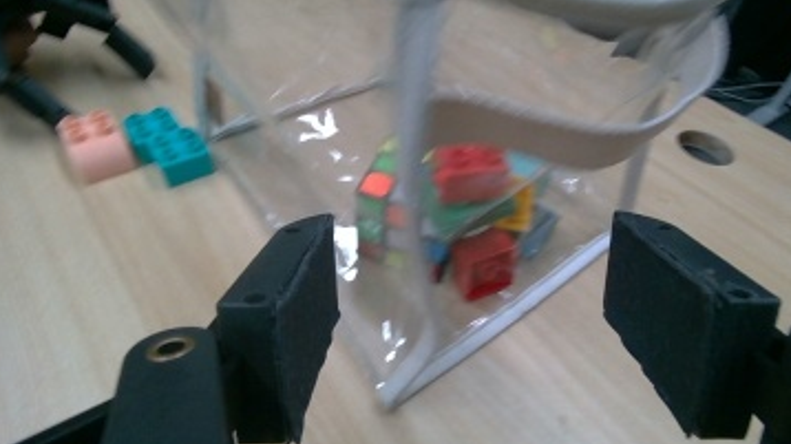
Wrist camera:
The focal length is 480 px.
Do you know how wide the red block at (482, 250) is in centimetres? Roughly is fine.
Around 3 centimetres, I'd say.
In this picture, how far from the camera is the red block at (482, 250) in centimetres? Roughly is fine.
Its depth is about 27 centimetres.
